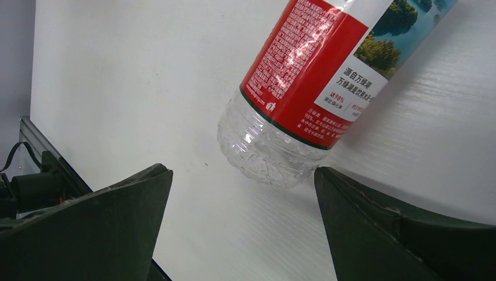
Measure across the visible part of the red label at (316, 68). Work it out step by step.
True size: about 5.3 cm
Edges: (281, 128), (348, 15)
Size in the image = sqrt((348 - 281)^2 + (128 - 15)^2) = 131 px
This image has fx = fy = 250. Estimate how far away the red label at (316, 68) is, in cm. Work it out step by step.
Depth = focal length * true size / size in the image = 250 * 5.3 / 131 = 10.1 cm
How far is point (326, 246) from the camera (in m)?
0.167
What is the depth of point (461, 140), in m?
0.124
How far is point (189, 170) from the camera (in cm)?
24.8
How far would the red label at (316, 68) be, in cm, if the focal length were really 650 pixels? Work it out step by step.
Depth = focal length * true size / size in the image = 650 * 5.3 / 131 = 26.3 cm
